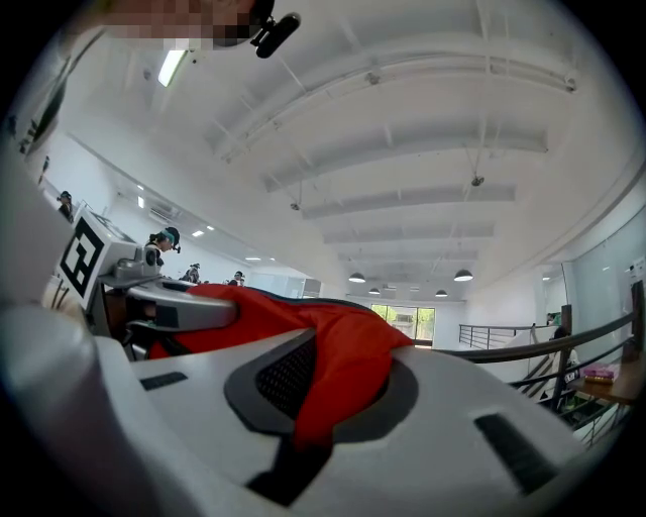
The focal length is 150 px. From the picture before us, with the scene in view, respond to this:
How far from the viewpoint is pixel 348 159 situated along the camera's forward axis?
2.535m

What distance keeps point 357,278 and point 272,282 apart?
4.957 metres

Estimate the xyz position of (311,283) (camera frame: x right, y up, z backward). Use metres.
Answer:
(-0.605, -1.345, -7.073)

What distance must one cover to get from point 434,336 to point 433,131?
8206 millimetres

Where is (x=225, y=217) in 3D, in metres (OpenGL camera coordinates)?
(-2.114, 0.795, -2.892)

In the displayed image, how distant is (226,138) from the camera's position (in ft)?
6.846

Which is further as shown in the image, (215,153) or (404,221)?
(404,221)

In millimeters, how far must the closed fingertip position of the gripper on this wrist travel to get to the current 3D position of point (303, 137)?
3019

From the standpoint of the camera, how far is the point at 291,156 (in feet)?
8.741

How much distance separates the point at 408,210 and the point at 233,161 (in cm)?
430.4

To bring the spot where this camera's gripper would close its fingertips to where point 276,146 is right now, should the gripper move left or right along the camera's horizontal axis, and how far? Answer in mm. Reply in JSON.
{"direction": "left", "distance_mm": 901}

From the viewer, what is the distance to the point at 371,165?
2.678 meters

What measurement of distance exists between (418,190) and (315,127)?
2.549 metres

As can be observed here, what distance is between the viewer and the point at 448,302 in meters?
6.147

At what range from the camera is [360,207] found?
387.0cm

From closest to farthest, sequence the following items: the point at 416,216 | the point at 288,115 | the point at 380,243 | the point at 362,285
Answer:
1. the point at 288,115
2. the point at 416,216
3. the point at 380,243
4. the point at 362,285

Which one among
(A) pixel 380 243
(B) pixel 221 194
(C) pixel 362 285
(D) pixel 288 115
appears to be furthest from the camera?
(C) pixel 362 285

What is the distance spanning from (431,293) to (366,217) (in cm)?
514.5

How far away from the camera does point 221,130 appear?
6.337 ft

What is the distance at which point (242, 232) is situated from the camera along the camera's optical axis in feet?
10.812

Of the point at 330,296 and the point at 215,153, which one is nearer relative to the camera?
the point at 215,153

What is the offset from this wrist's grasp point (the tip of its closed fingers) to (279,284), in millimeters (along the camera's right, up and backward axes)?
(-2317, -1472, -7488)

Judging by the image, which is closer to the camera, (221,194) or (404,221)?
(221,194)

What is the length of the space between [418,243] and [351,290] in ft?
15.184

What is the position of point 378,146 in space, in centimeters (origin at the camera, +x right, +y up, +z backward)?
(92.9, 186.4, -223.7)

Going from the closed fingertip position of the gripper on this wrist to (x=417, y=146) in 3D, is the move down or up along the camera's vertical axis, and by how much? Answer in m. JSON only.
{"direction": "up", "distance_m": 1.799}

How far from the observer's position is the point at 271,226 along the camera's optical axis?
3.931 m
